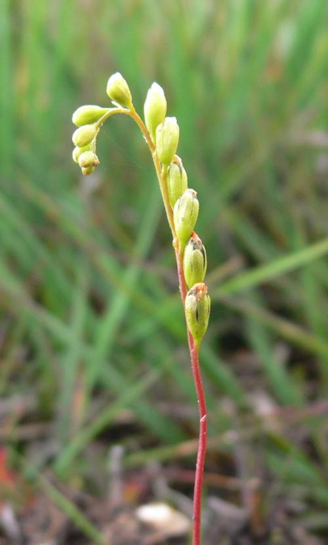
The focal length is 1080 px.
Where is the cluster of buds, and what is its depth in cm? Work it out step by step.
Position in the image: (172, 182)
Edges: (109, 78), (204, 333)
Size in pixels = √((204 − 109)² + (333 − 78)²) = 272 px
Actual size ≈ 2.6 cm
Distance = focal length × actual size ÷ size in pixels = 1080 × 2.6 ÷ 272 = 10.3 cm
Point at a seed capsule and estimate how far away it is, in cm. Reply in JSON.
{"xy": [197, 311], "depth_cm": 10.4}
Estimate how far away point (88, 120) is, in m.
0.110
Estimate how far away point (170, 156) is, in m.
0.104
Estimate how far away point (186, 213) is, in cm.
10.2
